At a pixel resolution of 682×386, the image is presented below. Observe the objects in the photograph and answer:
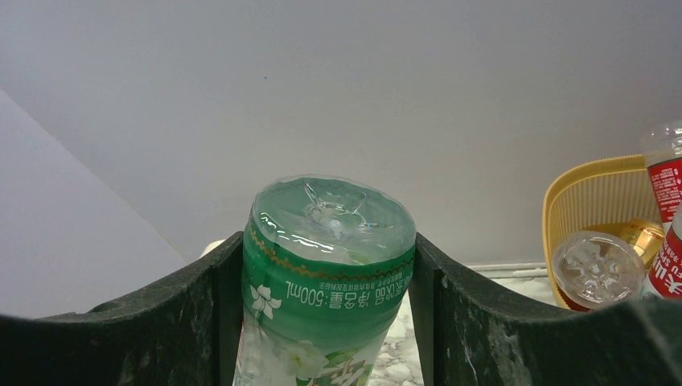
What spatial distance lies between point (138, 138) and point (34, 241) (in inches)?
11.90

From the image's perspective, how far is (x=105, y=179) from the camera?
835mm

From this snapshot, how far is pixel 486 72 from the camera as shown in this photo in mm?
453

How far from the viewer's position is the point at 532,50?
1.384 feet

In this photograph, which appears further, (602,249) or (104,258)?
(104,258)

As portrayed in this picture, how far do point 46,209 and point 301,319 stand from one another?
0.874 m

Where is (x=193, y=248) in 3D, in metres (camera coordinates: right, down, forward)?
(-0.417, 0.149, 0.965)

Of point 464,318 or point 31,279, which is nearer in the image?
point 464,318

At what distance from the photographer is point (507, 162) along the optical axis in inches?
21.23

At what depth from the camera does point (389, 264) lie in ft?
0.364

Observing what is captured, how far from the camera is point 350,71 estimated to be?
19.38 inches

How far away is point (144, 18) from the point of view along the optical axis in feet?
1.653

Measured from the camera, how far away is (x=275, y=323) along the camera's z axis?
0.113m

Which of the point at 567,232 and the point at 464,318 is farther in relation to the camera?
the point at 567,232

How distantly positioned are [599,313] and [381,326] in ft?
0.286

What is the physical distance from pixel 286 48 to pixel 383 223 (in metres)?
0.430

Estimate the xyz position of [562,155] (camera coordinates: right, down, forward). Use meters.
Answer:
(0.322, -0.059, 0.509)

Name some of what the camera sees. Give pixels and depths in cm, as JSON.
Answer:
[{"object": "golden bottle", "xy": [643, 233], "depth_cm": 37.7}]
